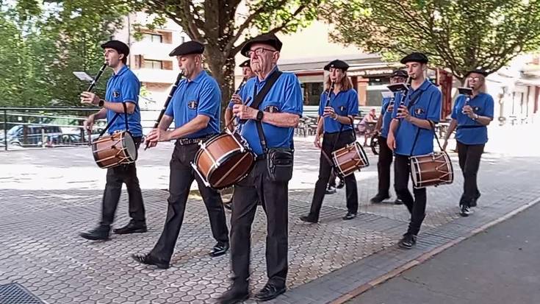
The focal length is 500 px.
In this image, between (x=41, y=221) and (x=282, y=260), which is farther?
(x=41, y=221)

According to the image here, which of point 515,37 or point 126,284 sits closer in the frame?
point 126,284

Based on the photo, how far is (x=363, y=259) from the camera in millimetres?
4953

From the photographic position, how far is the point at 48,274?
14.4ft

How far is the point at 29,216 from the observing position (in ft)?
21.5

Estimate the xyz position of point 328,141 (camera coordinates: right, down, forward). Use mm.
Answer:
(733, -130, 6379)

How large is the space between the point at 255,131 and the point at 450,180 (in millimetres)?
2532

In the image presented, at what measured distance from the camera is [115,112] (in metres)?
5.14

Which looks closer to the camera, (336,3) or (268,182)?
(268,182)

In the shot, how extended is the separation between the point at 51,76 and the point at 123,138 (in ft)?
85.7

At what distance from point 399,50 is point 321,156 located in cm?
1089

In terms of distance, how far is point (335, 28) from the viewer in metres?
15.8

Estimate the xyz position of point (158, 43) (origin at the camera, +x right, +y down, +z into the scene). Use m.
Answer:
(-10.30, -9.96, 46.56)

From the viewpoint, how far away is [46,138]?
16703 millimetres

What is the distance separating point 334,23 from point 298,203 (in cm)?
810

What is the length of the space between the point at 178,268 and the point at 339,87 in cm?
314

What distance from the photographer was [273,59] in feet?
12.6

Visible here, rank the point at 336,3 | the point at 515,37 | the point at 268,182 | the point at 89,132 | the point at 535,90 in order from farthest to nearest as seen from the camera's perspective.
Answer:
the point at 535,90 > the point at 515,37 > the point at 336,3 > the point at 89,132 > the point at 268,182

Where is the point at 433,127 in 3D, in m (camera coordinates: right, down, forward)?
(1.70, -0.25, 5.23)

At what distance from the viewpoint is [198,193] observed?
8.16m

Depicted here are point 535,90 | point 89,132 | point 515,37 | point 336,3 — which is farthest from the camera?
point 535,90

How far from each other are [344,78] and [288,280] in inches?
118

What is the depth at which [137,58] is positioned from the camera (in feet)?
148
